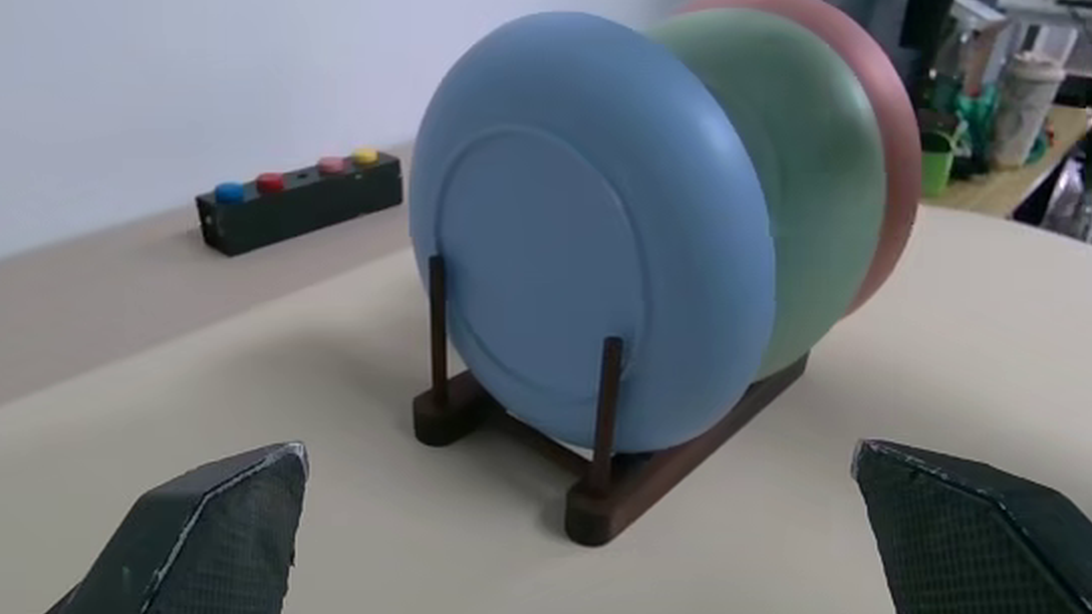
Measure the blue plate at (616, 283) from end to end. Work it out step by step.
True size: about 17.3 cm
Endpoints: (498, 31), (689, 437)
Size in the image = sqrt((689 - 498)^2 + (437 - 31)^2) = 449 px
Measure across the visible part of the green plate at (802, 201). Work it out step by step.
True size: about 14.5 cm
Endpoints: (739, 11), (840, 316)
Size in the image = sqrt((840 - 739)^2 + (316 - 11)^2) = 321 px
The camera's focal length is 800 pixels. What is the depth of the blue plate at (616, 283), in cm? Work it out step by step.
Distance = focal length * true size / size in the image = 800 * 17.3 / 449 = 30.8 cm
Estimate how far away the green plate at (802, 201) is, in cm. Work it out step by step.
Distance = focal length * true size / size in the image = 800 * 14.5 / 321 = 36.1 cm
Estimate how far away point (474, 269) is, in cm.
34.2
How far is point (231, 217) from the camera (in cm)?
59.2
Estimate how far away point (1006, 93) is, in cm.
116.7
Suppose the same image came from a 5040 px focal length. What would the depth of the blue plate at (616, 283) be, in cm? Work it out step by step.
Distance = focal length * true size / size in the image = 5040 * 17.3 / 449 = 194.2 cm
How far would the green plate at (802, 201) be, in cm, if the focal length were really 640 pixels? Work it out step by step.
Distance = focal length * true size / size in the image = 640 * 14.5 / 321 = 28.9 cm
